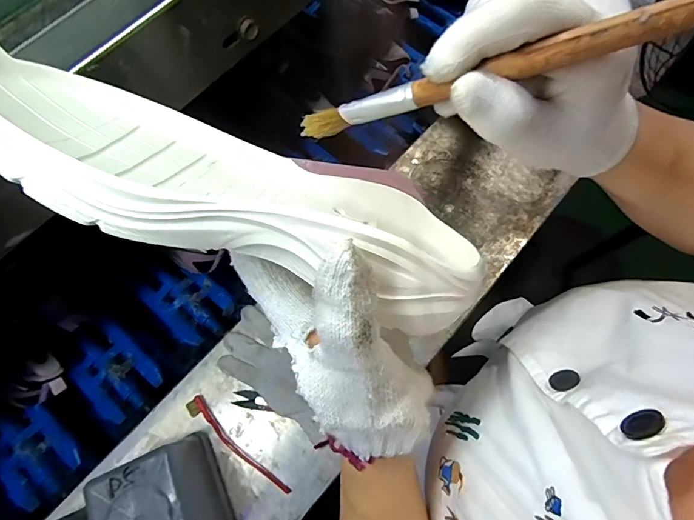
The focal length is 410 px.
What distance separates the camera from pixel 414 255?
17.3 cm

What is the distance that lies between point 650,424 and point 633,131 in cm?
14.5

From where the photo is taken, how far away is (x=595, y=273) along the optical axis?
1.31m

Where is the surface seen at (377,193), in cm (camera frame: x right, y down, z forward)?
(1.8, -3.8, 23.5)

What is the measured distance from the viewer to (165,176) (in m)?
0.20

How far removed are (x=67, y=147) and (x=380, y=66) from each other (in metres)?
0.63

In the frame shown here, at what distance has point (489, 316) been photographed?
0.48 meters

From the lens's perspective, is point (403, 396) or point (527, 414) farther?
point (527, 414)

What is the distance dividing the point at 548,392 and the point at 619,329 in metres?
0.06

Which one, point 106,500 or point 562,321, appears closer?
point 562,321

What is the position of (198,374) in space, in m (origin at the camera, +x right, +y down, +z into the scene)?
(-0.198, 0.154, 0.563)

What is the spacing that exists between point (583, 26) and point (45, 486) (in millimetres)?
735

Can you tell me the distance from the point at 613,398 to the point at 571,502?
0.173 feet

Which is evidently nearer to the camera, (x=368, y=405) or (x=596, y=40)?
(x=596, y=40)

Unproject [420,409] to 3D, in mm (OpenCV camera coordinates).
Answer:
(38, 76, 208)

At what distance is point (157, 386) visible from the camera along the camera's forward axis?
0.60m

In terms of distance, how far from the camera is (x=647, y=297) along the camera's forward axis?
0.846 feet

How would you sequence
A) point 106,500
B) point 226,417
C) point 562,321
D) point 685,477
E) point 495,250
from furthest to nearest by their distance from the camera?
1. point 495,250
2. point 226,417
3. point 106,500
4. point 562,321
5. point 685,477

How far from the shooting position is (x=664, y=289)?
0.28 m

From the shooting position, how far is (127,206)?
6.41 inches

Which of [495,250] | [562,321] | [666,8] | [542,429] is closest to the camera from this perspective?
[666,8]

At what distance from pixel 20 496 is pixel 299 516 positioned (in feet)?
1.20

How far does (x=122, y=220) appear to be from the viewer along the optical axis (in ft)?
0.54
